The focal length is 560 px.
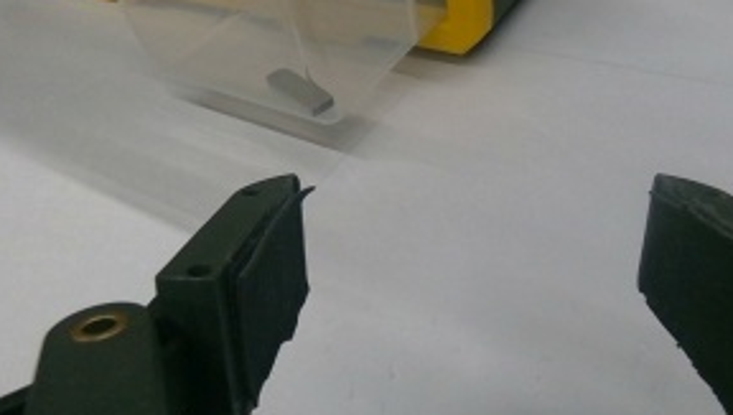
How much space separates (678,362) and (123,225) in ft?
0.698

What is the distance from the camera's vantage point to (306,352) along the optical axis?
0.182 metres

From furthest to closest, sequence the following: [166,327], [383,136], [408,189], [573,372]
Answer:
[383,136], [408,189], [573,372], [166,327]

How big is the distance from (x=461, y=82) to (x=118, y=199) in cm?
16.9

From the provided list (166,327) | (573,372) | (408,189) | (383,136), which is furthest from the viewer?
(383,136)

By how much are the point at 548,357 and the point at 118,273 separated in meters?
0.159

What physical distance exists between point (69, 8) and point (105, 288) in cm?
29.1

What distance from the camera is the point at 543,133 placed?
0.793 feet

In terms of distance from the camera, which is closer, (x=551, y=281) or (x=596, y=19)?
(x=551, y=281)

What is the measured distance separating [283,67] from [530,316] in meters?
0.132

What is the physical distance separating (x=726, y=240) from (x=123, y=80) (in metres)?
0.328

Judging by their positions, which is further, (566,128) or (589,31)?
(589,31)

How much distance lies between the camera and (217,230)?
8.5 centimetres

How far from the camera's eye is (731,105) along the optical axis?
0.236m

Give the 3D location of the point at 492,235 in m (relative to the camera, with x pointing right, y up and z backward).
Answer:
(0.048, -0.010, -0.204)

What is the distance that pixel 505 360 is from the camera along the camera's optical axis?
0.168 m

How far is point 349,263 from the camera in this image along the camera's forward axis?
20.5 centimetres

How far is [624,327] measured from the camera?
0.169 m

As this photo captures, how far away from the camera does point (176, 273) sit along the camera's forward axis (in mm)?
73

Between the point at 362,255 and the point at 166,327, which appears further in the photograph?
the point at 362,255

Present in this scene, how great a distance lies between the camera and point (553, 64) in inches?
10.99

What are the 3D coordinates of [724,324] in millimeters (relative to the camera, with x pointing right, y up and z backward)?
(52, -17, -75)

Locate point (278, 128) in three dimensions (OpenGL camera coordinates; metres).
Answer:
(-0.041, 0.038, -0.273)
